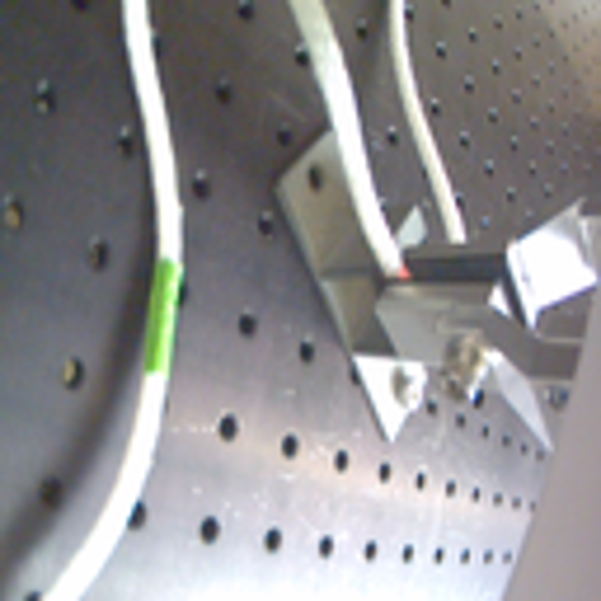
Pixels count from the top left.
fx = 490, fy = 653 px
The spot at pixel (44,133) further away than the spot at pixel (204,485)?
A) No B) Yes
A) No

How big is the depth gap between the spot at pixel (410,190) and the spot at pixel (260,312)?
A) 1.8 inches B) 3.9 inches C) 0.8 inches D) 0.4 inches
A) 1.8 inches

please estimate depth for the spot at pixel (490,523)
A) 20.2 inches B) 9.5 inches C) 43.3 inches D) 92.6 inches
B) 9.5 inches

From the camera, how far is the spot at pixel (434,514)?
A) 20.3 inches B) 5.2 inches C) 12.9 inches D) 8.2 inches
D) 8.2 inches

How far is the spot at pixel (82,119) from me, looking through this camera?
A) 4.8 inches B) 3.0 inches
A) 4.8 inches

